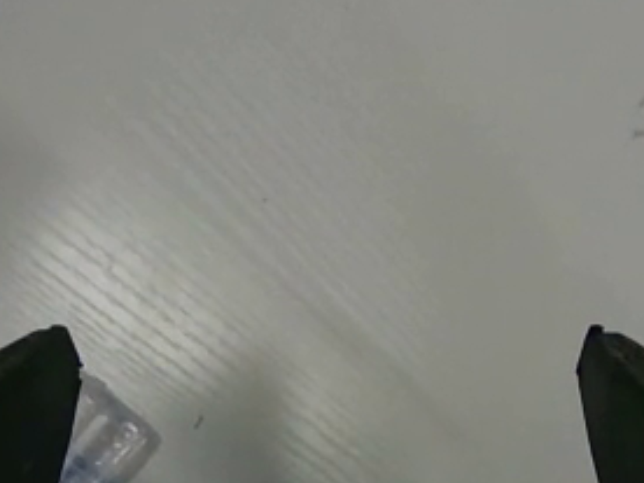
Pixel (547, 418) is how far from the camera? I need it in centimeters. Roughly 39.5 centimeters.
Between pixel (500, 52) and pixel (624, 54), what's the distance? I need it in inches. Estimated: 2.8 inches.
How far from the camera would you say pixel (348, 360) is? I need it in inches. About 13.5 inches from the camera.
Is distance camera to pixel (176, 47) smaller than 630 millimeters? Yes.
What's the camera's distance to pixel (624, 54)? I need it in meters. I'd say 0.398 meters.
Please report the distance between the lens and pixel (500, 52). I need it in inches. It's roughly 14.3 inches from the lens.
